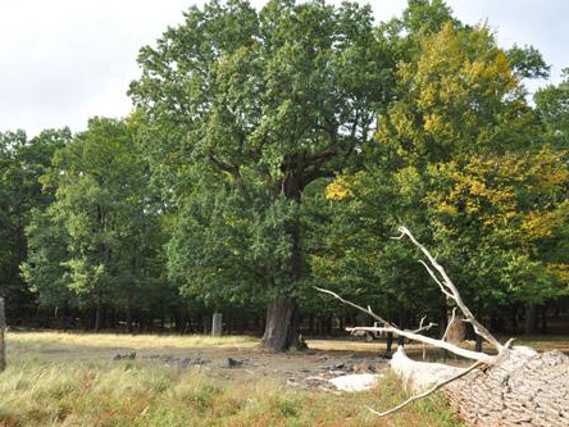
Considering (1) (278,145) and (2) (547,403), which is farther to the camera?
(1) (278,145)

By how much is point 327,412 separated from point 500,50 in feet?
57.3

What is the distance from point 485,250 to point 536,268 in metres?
1.84

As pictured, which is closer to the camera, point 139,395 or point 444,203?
point 139,395

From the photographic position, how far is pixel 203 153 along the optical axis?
21.7 meters

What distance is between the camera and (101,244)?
37.9 meters

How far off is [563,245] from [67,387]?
1825 centimetres

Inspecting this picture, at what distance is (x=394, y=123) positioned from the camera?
2050 cm

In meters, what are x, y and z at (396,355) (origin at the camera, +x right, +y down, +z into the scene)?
(2.72, 3.45, 13.32)

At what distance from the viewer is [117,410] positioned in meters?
8.74

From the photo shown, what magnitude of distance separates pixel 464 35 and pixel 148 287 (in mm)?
25805

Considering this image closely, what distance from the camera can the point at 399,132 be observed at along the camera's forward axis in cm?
2055

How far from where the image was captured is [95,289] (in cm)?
3641

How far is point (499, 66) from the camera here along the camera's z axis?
2037 cm

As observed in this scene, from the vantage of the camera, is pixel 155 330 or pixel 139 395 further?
pixel 155 330

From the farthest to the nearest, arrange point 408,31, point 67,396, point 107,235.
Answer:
point 107,235, point 408,31, point 67,396

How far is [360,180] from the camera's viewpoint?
20.6 metres

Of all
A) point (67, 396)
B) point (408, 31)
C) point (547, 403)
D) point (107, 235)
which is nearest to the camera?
point (547, 403)

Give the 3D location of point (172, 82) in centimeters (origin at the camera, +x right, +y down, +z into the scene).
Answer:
(-456, -533, 2281)

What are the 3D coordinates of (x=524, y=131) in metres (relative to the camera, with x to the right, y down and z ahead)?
(9.43, -3.22, 21.45)

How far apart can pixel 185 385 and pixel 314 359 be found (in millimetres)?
10170

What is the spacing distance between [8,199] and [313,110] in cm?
3494

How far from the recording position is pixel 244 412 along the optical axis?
866 centimetres
